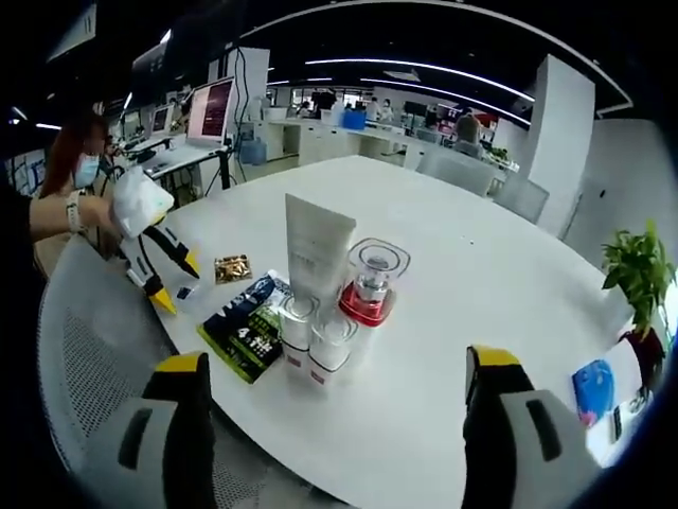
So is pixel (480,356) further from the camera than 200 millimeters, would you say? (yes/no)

No

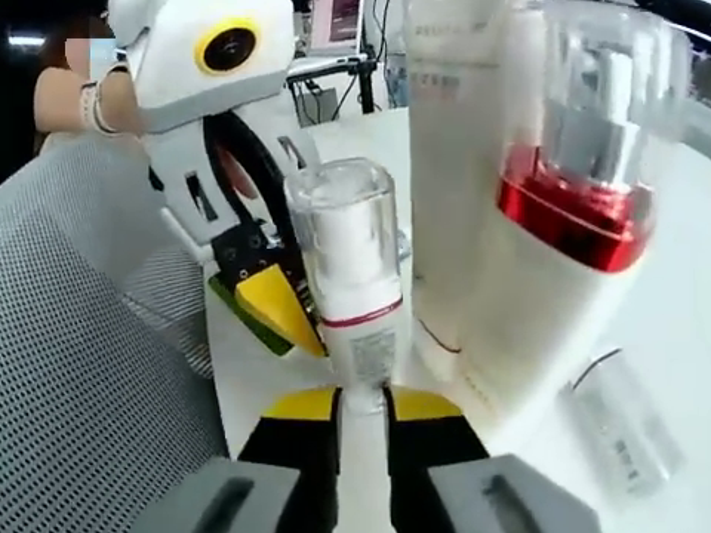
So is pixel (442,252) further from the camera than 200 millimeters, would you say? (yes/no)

No

